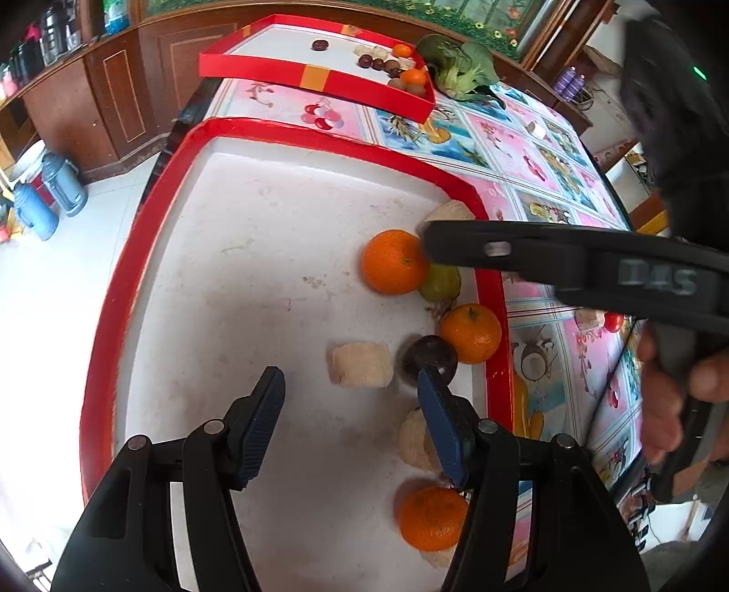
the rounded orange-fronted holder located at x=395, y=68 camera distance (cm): can't see any rounded orange-fronted holder
